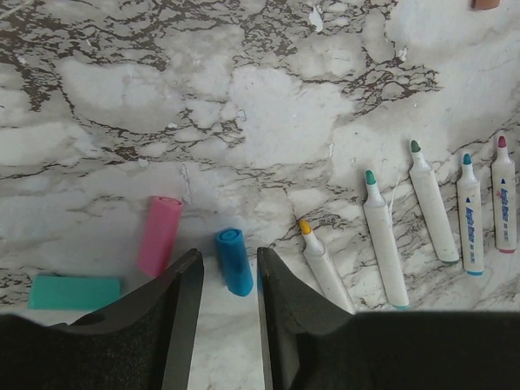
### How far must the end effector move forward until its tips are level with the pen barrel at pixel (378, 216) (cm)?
approximately 3.6 centimeters

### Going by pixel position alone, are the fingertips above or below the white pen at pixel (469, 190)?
below

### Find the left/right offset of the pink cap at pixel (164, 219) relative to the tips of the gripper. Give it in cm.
left by 2.4 centimeters

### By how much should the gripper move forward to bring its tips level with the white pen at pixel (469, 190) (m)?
approximately 0.070 meters

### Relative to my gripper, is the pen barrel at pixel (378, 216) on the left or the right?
right

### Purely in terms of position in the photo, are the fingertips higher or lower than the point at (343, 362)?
higher

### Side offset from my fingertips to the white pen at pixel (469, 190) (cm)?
right by 15.4 centimeters

